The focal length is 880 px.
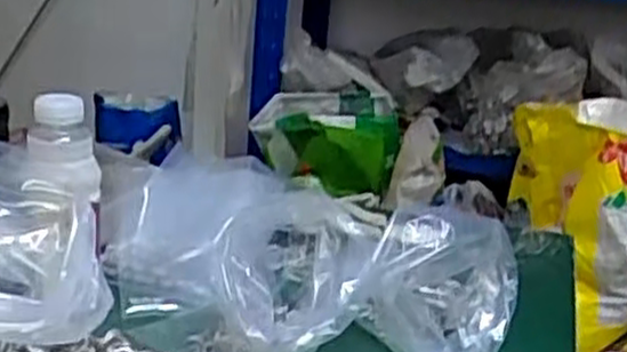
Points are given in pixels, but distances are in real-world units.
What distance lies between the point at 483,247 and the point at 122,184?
1.377 feet

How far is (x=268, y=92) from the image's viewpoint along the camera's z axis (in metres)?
2.102

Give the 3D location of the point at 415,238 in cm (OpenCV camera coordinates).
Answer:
(8.2, 5.0, 71.2)

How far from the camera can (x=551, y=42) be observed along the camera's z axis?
1.953 m

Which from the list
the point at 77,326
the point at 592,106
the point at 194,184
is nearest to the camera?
the point at 77,326

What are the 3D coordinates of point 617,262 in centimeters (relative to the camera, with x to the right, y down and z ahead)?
(60.4, 17.2, 173.3)

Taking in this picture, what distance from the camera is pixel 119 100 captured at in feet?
8.171

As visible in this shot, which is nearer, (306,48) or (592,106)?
(592,106)

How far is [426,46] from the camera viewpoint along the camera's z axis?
6.848 feet

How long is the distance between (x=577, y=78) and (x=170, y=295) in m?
1.333

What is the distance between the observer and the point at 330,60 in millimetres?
2205

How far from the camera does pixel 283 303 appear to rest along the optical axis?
0.816 meters

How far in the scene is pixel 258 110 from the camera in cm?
205.6

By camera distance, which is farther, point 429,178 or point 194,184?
point 429,178

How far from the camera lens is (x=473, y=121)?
6.685 feet

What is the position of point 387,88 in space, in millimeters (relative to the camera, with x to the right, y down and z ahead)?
(180, -212, 2130)

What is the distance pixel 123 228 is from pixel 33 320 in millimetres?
434

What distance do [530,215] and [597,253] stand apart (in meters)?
0.187

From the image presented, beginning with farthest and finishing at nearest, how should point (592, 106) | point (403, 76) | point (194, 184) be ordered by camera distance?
point (403, 76) → point (592, 106) → point (194, 184)

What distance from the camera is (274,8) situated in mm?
2032

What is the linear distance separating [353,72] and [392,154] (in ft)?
0.892

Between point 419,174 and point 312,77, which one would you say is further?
point 312,77

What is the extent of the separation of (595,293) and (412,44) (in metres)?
0.737
